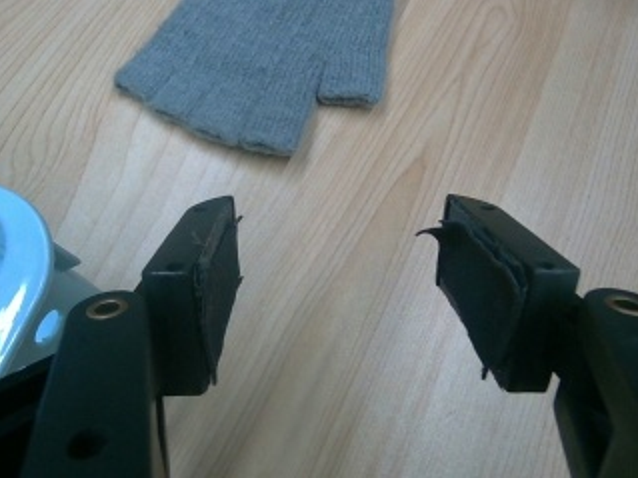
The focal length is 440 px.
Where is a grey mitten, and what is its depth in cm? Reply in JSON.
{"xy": [237, 63], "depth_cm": 20.1}
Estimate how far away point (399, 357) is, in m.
0.163
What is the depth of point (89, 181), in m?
0.184
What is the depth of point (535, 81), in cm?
21.2
